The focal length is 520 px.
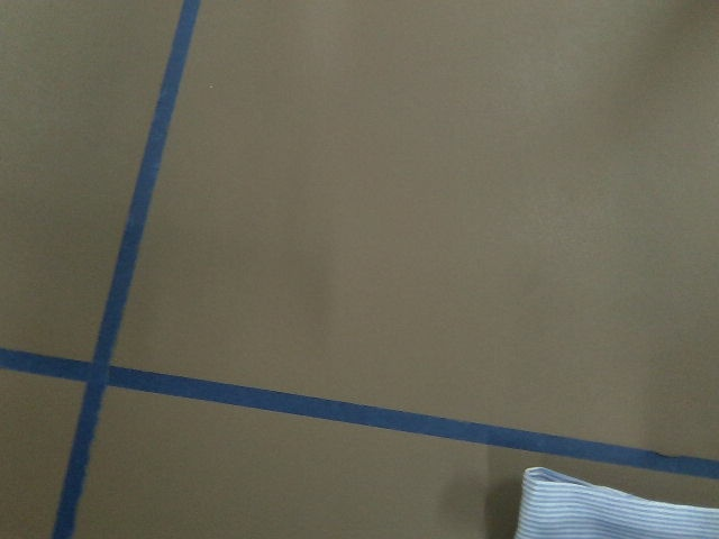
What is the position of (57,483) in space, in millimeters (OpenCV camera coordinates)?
(-148, 104, 255)

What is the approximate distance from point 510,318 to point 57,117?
27.9 centimetres

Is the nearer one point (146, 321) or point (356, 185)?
point (146, 321)

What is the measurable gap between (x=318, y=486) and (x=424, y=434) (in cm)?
6.1

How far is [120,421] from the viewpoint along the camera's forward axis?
264 millimetres

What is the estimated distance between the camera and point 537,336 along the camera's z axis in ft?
0.957

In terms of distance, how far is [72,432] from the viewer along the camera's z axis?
10.26 inches

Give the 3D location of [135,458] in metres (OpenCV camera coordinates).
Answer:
(-0.112, 0.093, 0.261)

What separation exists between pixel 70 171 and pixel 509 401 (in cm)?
27.2

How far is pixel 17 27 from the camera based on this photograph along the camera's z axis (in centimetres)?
30.4

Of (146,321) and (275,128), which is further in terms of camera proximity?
(275,128)

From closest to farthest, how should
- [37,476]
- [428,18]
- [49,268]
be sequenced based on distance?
[37,476]
[49,268]
[428,18]

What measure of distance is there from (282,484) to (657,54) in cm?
35.1

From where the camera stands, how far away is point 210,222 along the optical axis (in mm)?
289

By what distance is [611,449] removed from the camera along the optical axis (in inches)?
11.07

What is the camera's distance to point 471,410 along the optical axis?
0.919 feet

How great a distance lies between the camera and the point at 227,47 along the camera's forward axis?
313 millimetres

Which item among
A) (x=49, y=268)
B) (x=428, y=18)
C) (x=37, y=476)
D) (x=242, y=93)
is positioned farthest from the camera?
(x=428, y=18)

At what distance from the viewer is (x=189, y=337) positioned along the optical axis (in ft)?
0.903

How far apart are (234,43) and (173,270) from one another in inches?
5.62

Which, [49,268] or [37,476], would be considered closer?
[37,476]

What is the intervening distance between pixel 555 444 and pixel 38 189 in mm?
312

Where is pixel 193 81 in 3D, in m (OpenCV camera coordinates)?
(-0.098, -0.112, 0.307)
